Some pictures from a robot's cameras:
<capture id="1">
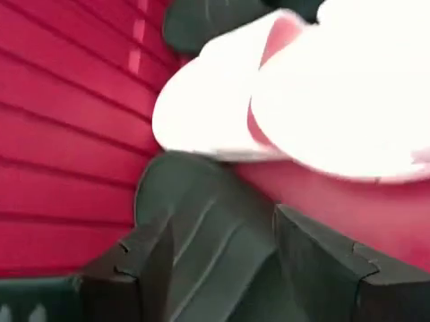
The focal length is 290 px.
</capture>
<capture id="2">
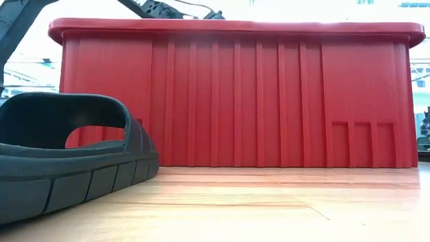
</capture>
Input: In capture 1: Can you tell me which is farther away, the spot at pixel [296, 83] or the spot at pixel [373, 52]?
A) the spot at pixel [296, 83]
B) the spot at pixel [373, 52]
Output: A) the spot at pixel [296, 83]
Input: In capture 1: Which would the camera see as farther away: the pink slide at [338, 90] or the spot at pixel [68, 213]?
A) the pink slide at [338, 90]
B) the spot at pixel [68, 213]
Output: B) the spot at pixel [68, 213]
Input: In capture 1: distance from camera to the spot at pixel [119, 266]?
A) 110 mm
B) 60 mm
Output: B) 60 mm
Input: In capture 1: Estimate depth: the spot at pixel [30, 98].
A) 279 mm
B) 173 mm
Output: B) 173 mm
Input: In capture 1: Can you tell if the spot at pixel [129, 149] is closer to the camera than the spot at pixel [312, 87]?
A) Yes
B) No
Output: B) No
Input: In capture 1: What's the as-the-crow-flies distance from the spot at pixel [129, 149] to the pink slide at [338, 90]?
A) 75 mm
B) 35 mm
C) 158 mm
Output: C) 158 mm
